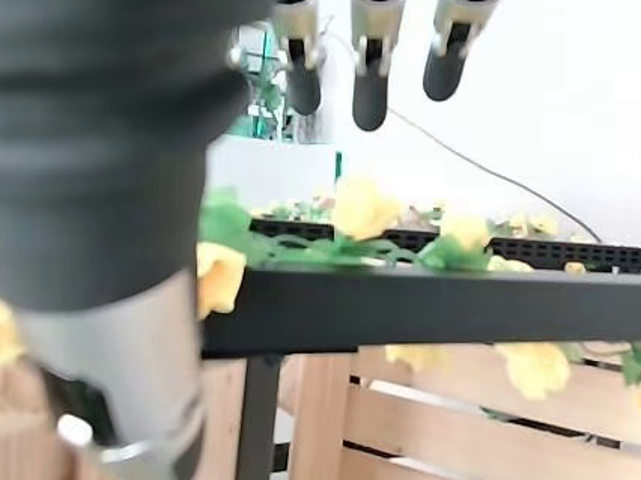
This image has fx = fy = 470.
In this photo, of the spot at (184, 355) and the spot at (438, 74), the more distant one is the spot at (438, 74).
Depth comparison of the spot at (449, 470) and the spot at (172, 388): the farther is the spot at (449, 470).
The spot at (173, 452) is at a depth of 3 inches.
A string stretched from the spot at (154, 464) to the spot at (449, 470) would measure 18 inches.
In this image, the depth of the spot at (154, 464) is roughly 3 inches.
